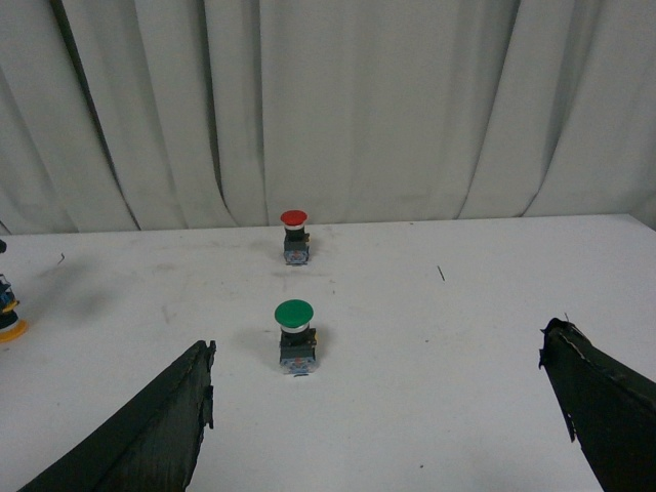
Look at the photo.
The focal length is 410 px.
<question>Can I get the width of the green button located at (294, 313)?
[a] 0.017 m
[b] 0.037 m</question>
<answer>[b] 0.037 m</answer>
